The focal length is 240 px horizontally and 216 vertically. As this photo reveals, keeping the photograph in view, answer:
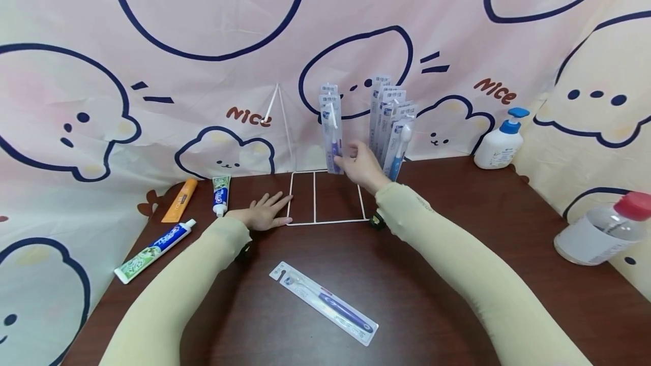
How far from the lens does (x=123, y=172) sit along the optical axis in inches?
22.46

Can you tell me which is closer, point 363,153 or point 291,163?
point 363,153

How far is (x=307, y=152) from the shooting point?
2.343 feet

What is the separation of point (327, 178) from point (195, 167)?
36.3 centimetres

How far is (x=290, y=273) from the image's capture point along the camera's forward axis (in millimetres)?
487

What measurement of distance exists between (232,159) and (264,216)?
0.238 metres

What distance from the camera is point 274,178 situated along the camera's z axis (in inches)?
28.48

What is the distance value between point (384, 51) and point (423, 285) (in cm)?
55.4

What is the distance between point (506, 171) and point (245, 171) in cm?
74.6

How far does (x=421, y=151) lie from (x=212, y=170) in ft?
2.025

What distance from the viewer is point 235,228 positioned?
44.9 centimetres

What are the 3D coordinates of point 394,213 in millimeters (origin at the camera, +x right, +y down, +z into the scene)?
(102, 54, 391)

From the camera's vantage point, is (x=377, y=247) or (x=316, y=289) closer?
(x=316, y=289)

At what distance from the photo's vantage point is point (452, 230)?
13.93 inches

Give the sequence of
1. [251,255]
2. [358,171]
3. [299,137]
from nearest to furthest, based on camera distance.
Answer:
[358,171] < [251,255] < [299,137]

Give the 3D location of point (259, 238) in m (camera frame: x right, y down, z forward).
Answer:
(-0.167, 0.141, 0.565)

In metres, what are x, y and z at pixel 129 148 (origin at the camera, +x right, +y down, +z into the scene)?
(-0.467, -0.091, 0.561)

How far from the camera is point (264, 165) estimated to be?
68.9 cm

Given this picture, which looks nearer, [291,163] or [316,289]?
[316,289]

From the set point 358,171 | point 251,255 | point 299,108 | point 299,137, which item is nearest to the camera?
point 358,171

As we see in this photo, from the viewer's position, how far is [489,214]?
1.903 ft

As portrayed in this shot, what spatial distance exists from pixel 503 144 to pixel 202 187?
2.731ft

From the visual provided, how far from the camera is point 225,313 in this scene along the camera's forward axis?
1.455 ft
